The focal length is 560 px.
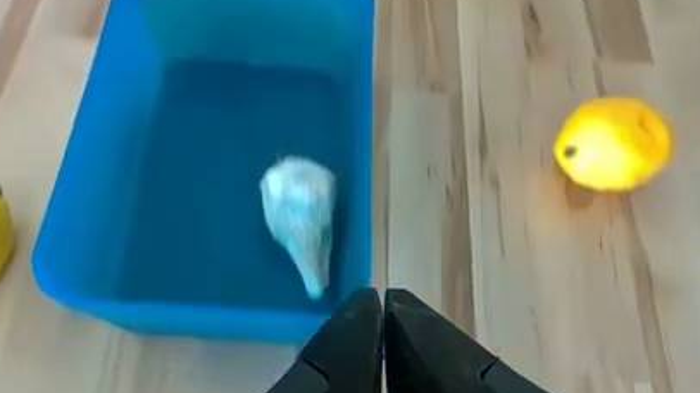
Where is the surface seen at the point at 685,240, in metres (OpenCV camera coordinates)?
(0.186, 0.025, 0.313)

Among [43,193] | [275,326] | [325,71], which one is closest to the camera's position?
[275,326]

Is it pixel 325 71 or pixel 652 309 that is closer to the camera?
pixel 652 309

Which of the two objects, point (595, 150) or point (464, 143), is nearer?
point (595, 150)

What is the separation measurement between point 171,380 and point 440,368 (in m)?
0.21

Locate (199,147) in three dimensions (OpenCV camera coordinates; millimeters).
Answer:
(-83, -27, 306)

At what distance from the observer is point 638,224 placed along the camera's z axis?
1.032 ft

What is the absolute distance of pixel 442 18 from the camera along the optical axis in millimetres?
376

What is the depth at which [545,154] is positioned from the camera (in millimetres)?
331

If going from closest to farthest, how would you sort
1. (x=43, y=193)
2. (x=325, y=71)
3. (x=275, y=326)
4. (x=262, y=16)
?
1. (x=275, y=326)
2. (x=43, y=193)
3. (x=262, y=16)
4. (x=325, y=71)

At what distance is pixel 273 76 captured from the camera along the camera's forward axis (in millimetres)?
335

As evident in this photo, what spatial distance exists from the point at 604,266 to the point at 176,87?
25.8 cm

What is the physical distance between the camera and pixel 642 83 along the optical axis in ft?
1.20

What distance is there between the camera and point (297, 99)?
0.33 metres

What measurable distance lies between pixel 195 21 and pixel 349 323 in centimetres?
27.0

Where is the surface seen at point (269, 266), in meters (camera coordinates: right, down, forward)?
(-0.040, 0.035, 0.276)

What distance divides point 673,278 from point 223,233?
0.787 ft

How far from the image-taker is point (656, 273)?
0.989 ft

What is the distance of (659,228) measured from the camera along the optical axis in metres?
0.32

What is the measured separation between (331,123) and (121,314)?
0.16 m

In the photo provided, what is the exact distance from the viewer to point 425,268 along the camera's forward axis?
11.35 inches

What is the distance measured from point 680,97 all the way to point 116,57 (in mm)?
338
